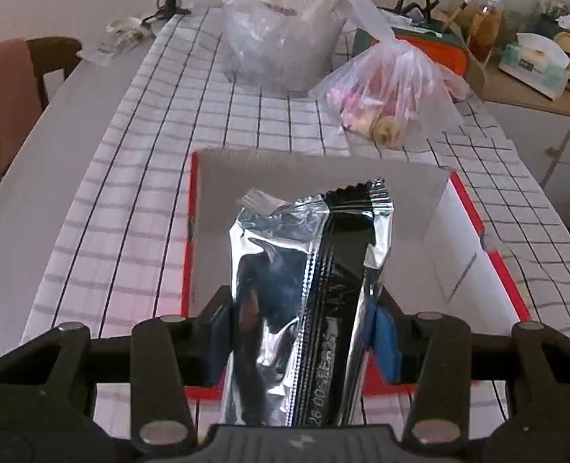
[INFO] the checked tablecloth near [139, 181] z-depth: 54 cm
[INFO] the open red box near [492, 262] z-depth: 39 cm
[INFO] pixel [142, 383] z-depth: 8 cm
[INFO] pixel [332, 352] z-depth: 12 cm
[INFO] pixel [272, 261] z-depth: 13 cm
